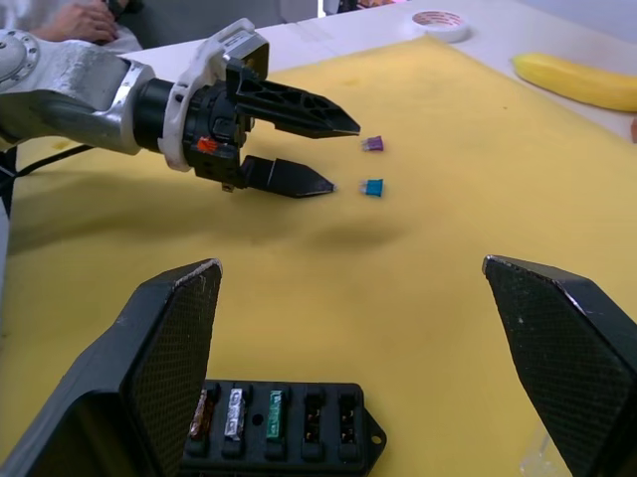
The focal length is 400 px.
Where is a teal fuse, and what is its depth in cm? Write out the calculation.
Location: (275, 414)
Edge pixels: (274, 391), (274, 440)
Span in the image = 440 - 391 = 49 px
True span ≈ 2.0 cm
Distance = focal length × true span / span in the image = 400 × 2.0 / 49 = 16.3 cm
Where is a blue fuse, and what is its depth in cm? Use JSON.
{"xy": [370, 188], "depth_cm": 31.4}
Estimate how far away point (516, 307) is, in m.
0.090
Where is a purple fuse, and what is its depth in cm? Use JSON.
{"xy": [374, 143], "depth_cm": 35.9}
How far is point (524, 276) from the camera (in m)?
0.086
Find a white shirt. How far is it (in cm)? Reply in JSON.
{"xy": [27, 15], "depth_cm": 88.3}
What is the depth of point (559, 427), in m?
0.074
